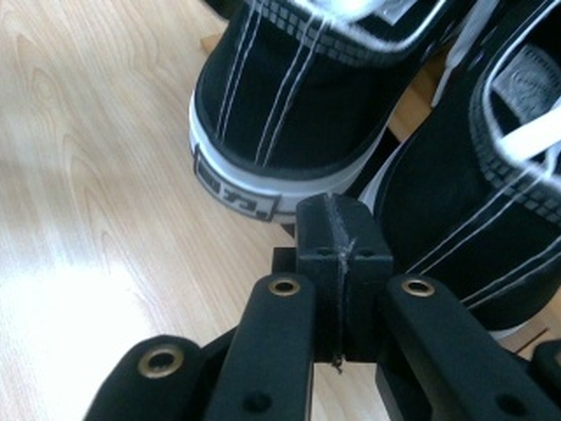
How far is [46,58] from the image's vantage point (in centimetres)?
42.5

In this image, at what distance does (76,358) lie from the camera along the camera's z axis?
0.305m

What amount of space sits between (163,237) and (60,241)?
90mm

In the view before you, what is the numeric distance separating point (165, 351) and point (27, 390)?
31.4 centimetres

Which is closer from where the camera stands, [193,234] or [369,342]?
[369,342]

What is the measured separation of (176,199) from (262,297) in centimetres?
31.1

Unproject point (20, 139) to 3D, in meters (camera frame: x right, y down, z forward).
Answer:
(-0.258, -0.070, 0.382)

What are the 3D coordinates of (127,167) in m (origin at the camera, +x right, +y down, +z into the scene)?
(-0.150, -0.042, 0.377)

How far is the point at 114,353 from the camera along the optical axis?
1.012 feet

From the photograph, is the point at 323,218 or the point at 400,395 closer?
the point at 400,395

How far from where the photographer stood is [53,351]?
30.6cm

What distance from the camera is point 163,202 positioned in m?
0.365

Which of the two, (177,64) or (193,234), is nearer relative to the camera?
(193,234)

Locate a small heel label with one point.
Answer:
(241, 197)

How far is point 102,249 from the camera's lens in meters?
0.343

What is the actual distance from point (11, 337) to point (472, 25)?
0.381 metres

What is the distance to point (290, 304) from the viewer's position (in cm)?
7.0

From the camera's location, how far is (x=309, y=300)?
7.1 cm
